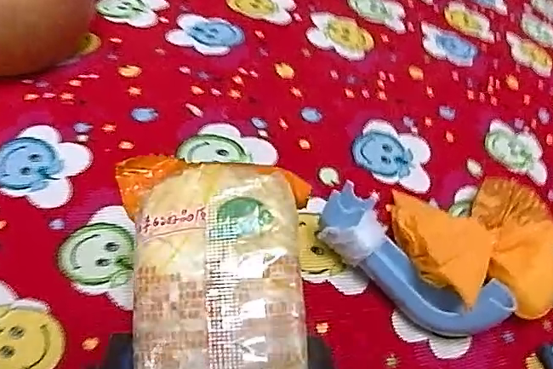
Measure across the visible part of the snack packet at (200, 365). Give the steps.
Real size ≈ 3.7 cm
Edge pixels: (133, 366), (308, 364)
Size in pixels = √((308 − 133)² + (366 − 364)²) = 175 px
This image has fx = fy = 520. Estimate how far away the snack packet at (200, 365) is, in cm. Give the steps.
Depth = focal length × real size / size in pixels = 520 × 3.7 / 175 = 11.0 cm
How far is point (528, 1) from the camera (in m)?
0.350
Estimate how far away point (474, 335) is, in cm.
16.7
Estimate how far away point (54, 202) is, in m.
0.182
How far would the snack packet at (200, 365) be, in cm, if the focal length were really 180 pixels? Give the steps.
Depth = focal length × real size / size in pixels = 180 × 3.7 / 175 = 3.8 cm
